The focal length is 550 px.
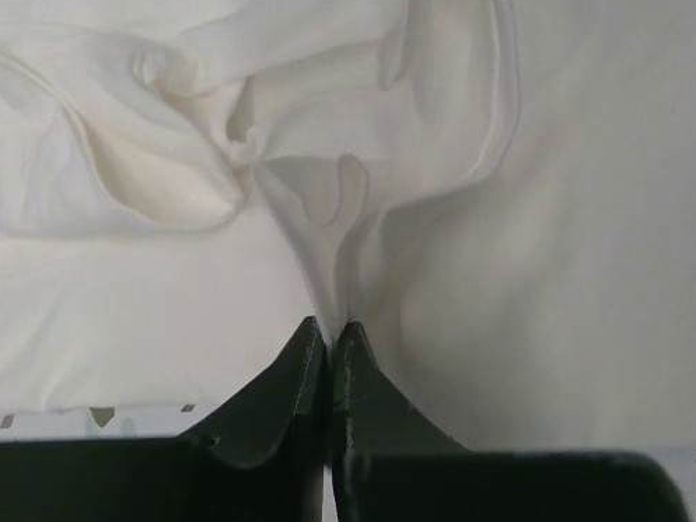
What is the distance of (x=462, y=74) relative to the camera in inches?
7.06

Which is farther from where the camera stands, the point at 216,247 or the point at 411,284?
the point at 216,247

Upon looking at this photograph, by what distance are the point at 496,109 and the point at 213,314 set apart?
13.4cm

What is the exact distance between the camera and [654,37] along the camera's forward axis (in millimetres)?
156

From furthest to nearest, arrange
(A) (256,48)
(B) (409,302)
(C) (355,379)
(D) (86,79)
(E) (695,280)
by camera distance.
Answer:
1. (D) (86,79)
2. (A) (256,48)
3. (B) (409,302)
4. (E) (695,280)
5. (C) (355,379)

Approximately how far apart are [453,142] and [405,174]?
0.019 meters

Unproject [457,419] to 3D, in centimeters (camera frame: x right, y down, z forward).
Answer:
(3.5, 5.1, 17.7)

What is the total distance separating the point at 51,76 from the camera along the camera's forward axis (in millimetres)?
254

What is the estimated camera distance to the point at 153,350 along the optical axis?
0.239 m

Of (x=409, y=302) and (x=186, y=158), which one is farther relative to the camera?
(x=186, y=158)

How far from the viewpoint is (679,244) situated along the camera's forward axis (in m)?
0.155

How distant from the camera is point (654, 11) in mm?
156

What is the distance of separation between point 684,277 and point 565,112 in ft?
0.198

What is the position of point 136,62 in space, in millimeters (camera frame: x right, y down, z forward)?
(-91, -85, 233)

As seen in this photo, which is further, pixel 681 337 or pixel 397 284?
pixel 397 284

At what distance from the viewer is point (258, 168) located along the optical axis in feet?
0.690

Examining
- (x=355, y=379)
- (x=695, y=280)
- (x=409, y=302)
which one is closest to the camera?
(x=355, y=379)

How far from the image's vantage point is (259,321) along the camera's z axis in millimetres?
213

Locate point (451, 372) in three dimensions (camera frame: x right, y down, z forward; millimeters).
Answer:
(34, 36, 178)

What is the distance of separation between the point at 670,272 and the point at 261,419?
131 mm

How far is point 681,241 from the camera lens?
15.5 cm

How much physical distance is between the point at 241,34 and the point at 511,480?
213 mm

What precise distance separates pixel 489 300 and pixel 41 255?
0.220 meters
